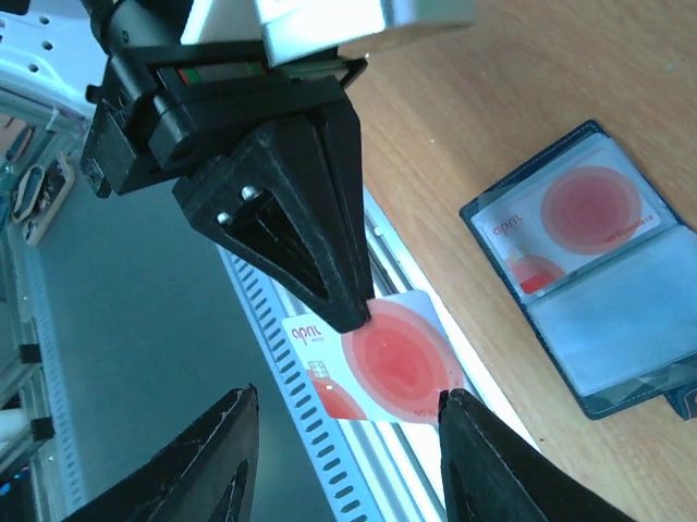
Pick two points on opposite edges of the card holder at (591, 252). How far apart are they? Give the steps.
Physical span ~ 15.7 cm
Edges: (535, 156), (680, 386)
Span in the image = sqrt((680 - 535)**2 + (386 - 156)**2) = 272 px
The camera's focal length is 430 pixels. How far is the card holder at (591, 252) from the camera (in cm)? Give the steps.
Distance from the camera = focal length * physical span / span in the image = 430 * 15.7 / 272 = 24.8 cm
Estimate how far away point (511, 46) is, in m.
0.311
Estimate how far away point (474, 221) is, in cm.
29.8
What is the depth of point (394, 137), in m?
0.355
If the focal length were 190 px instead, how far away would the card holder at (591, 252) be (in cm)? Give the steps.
Distance from the camera = focal length * physical span / span in the image = 190 * 15.7 / 272 = 11.0 cm
